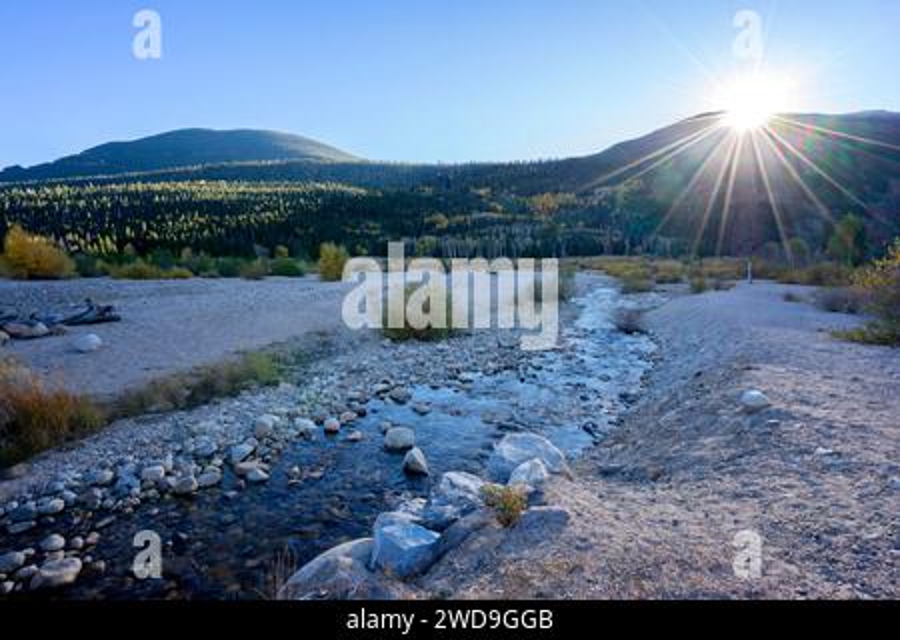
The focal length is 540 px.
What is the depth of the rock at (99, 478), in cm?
652.7
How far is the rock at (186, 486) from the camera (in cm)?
638.3
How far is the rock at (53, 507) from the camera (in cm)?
590.2
